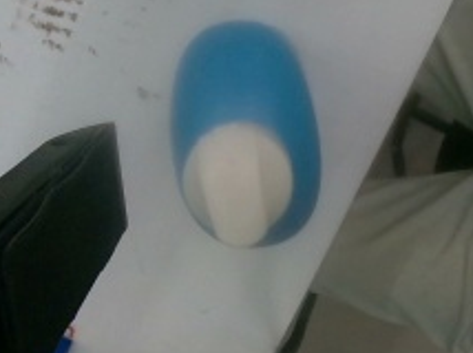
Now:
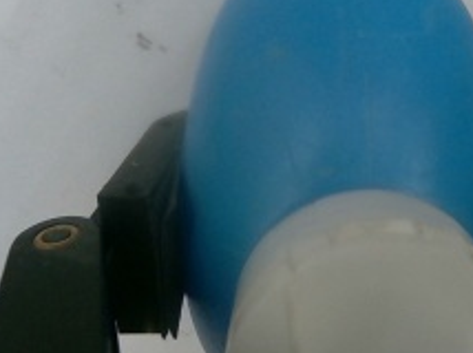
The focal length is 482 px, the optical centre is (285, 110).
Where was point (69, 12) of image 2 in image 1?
[87, 80]
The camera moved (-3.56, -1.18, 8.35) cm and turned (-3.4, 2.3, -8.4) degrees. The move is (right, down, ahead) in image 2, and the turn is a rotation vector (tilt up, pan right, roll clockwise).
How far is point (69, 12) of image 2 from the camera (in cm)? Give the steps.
In image 1: (87, 80)
Lens distortion: small
Corrected for the turn = (87, 80) rotated by (3.4, -2.3, 8.4) degrees = (71, 20)
Disparity in y = 20 - 12 = 8 px, too small to triangulate
Depth ≈ 23.5 cm
